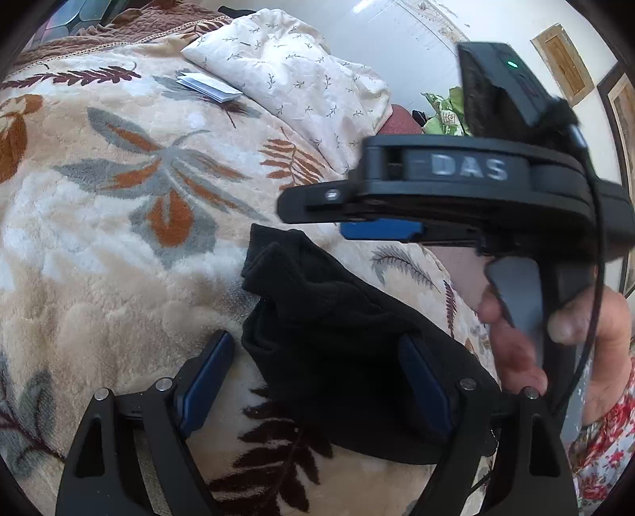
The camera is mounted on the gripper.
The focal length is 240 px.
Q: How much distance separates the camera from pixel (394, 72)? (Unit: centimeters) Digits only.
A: 55.6
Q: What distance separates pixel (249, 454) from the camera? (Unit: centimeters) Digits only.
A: 8.5
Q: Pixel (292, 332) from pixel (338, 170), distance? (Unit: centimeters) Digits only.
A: 33.2
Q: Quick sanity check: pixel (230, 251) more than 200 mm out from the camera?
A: no
